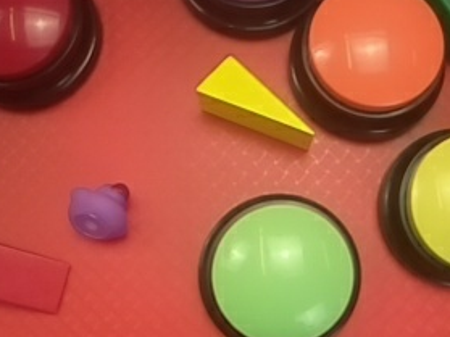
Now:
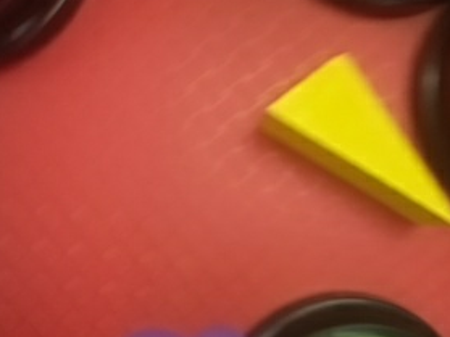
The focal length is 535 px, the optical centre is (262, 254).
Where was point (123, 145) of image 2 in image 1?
[128, 133]
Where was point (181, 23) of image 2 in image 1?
[151, 63]
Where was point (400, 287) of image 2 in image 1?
[304, 190]
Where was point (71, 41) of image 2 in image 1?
[94, 82]
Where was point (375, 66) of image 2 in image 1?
[264, 66]
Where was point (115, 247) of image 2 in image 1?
[130, 190]
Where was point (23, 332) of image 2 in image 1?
[82, 248]
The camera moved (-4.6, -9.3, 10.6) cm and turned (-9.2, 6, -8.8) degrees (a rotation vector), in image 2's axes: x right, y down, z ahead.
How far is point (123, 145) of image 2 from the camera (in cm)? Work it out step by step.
Match in image 1: (128, 133)
Lens distortion: small
With the camera's turn undone = (128, 133) rotated by (9.2, -6, 8.8) degrees = (87, 7)
Shift in y = 7 - 145 = -138 px
Pixels from centre = 7 - 254 = -247 px
Depth = (focal length * move down - pixels from centre * move ahead) / shift = (535 * (-9.3) - (-247) * 10.6) / (-138) = (-4975.5 - (-2618.2)) / (-138) = -2357.3 / (-138) = 17.1 cm
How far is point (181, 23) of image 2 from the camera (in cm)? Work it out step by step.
Match in image 1: (151, 63)
Lens distortion: small
With the camera's turn undone = (151, 63) rotated by (9.2, -6, 8.8) degrees = (121, -69)
Shift in y = -69 - 23 = -92 px
Pixels from centre = -69 - 254 = -323 px
Depth = (focal length * move down - pixels from centre * move ahead) / shift = (535 * (-9.3) - (-323) * 10.6) / (-92) = (-4975.5 - (-3423.8)) / (-92) = -1551.7 / (-92) = 16.9 cm
